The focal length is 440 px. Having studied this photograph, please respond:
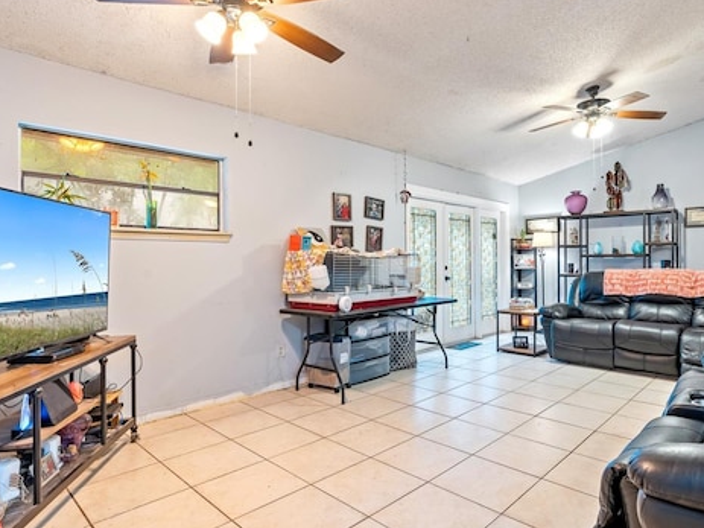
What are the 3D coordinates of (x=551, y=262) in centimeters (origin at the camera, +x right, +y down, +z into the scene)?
(314, -2, 656)

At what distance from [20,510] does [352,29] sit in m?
3.00

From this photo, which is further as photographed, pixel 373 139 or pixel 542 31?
pixel 373 139

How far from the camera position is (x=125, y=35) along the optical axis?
2.85m

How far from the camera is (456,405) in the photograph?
3.48 metres

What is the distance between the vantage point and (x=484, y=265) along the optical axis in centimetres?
649

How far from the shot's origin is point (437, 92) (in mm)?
3784

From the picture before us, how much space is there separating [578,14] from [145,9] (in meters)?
2.66

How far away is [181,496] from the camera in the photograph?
7.56 ft

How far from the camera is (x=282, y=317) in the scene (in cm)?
418

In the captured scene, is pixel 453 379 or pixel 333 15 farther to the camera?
pixel 453 379

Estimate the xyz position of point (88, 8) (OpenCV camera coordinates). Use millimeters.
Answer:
(-1437, -1413, 2612)

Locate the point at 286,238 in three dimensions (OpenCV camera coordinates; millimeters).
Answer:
(-592, -241, 4194)

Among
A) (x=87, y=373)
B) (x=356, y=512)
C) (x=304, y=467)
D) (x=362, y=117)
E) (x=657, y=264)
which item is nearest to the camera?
(x=356, y=512)

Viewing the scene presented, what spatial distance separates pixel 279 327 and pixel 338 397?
86cm

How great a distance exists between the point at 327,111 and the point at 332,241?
1.27m

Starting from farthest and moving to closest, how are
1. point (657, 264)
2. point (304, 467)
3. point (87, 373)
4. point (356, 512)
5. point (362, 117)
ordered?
point (657, 264)
point (362, 117)
point (87, 373)
point (304, 467)
point (356, 512)

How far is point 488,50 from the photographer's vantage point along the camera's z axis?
3138mm

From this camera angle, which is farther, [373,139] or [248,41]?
[373,139]

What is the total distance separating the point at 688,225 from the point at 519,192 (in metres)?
2.51

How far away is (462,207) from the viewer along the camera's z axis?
6.15m

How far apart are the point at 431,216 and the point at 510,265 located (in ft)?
6.36

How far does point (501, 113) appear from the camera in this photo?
4.32m
